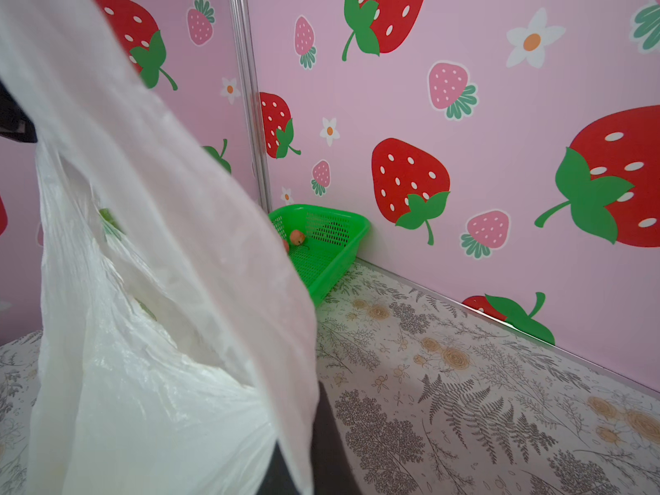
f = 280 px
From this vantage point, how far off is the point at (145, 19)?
22.4in
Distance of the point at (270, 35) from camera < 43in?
Yes
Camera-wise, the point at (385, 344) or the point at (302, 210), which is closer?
The point at (385, 344)
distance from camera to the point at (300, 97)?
27.3in
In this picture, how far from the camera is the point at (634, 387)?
16.7in
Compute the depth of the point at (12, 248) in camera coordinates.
20.1in
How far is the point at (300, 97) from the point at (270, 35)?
6.5in
